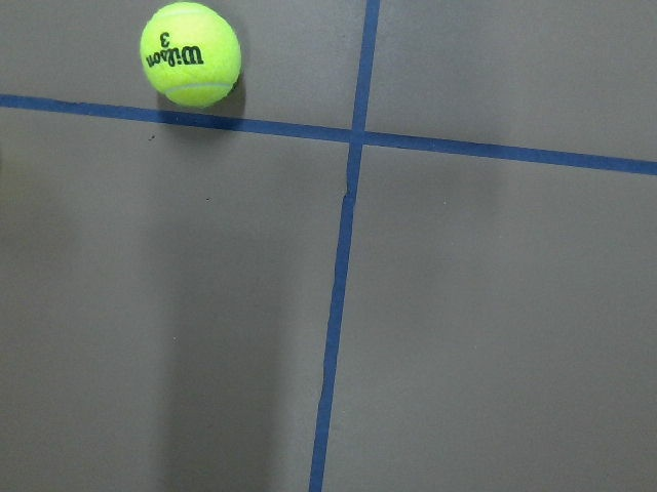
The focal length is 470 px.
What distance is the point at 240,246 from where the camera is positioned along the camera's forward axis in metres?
0.37

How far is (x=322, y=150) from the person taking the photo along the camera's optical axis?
14.37 inches

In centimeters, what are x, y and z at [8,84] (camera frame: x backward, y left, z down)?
(-37.6, 25.6, -12.8)

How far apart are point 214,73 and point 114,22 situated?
12.3 cm

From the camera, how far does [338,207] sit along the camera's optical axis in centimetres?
36.5

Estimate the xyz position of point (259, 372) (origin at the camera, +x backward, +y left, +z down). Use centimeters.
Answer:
(-36.8, 5.5, 10.0)

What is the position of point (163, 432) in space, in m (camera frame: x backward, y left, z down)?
(-0.372, 0.130, 0.147)

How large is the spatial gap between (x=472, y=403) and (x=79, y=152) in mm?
362

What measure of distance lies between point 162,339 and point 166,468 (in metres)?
0.10

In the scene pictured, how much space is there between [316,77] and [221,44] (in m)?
0.08

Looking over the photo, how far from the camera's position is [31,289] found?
0.38m

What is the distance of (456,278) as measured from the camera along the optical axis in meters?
0.36

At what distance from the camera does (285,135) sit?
36.6 centimetres

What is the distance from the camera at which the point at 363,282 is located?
0.36m

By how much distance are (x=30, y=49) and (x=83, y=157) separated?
0.10m

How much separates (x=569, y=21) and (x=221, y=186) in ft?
0.96

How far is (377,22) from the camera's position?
14.26 inches

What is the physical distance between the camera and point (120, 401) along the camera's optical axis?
1.226ft
